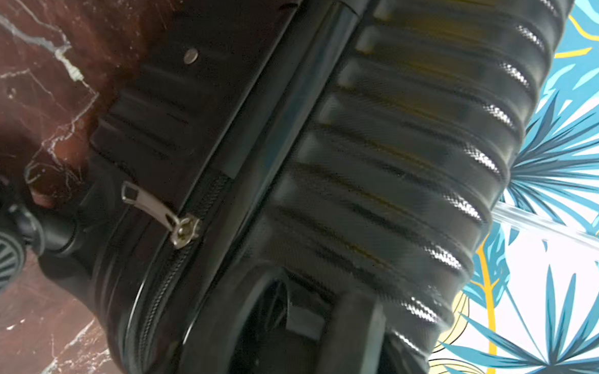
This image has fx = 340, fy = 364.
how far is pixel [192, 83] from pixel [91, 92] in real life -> Going straight from pixel [91, 92] to pixel [192, 83] covers 79 mm.
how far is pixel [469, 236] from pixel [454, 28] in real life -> Going straight from pixel [454, 28] to pixel [469, 236] covers 86 mm.
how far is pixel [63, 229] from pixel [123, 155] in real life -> Going straight from pixel [123, 155] to pixel [63, 229] covers 48 mm.
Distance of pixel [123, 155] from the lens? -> Pixel [123, 155] lies at roughly 179 mm from the camera.
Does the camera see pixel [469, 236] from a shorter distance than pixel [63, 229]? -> yes
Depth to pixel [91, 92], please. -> The camera sees pixel [91, 92] at a depth of 204 mm.
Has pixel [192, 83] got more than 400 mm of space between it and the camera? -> no
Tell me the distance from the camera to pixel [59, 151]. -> The camera is separated from pixel [59, 151] by 201 mm.
